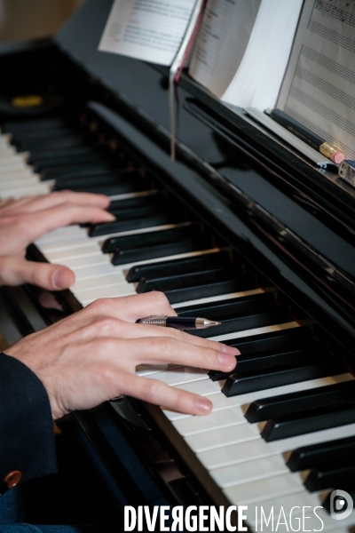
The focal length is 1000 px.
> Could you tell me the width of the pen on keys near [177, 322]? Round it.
Around 1 cm.
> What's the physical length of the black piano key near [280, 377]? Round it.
Around 9 cm.
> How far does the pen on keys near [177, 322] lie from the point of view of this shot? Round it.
Around 74 cm.
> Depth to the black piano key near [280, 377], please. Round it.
Around 71 cm.
